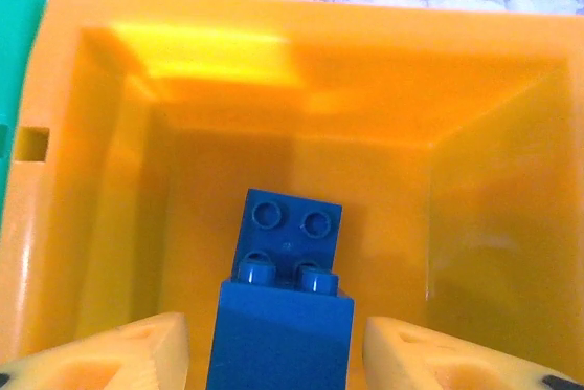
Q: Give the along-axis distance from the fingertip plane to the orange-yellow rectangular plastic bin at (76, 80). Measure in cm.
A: 1.5
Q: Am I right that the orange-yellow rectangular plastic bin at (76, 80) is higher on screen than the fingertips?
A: yes
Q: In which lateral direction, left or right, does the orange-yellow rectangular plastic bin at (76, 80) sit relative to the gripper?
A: left
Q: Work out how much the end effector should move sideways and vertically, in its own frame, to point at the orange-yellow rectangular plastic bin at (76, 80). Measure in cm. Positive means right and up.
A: [-4.2, 5.4]
